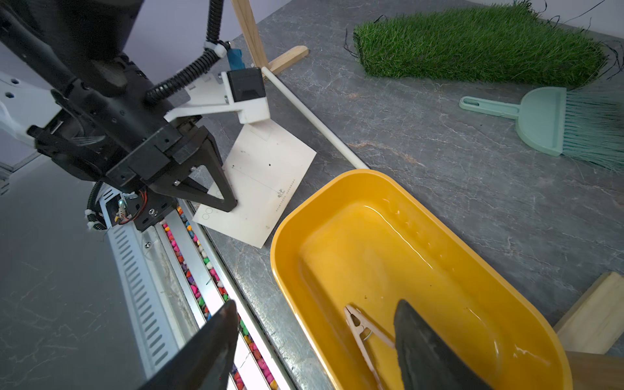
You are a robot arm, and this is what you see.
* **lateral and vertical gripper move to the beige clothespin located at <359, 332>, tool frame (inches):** right: 1.9, down: 5.7
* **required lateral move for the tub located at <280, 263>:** left
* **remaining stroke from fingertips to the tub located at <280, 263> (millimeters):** 119
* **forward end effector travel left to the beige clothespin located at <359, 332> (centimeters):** 8.4
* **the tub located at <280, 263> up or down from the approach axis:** down
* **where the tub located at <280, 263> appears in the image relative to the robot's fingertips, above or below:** above
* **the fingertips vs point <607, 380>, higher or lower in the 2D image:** higher
